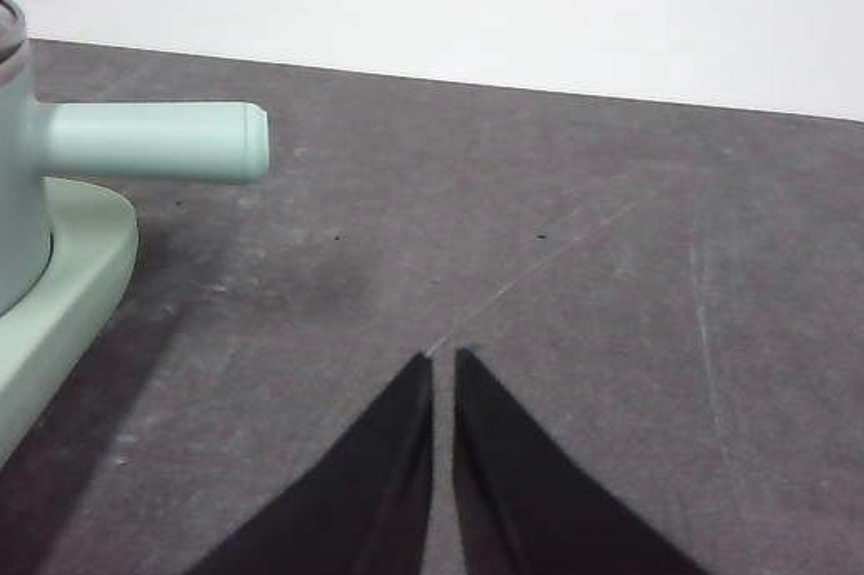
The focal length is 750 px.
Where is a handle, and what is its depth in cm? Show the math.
Position in the image: (152, 137)
Edges: (154, 102), (154, 177)
Size in the image = 177 − 102 = 75 px
Actual size ≈ 2.8 cm
Depth = focal length × actual size / size in the image = 750 × 2.8 / 75 = 28.0 cm
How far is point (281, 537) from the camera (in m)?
0.07
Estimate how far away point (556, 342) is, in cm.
37.4
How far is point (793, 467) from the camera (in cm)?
31.4
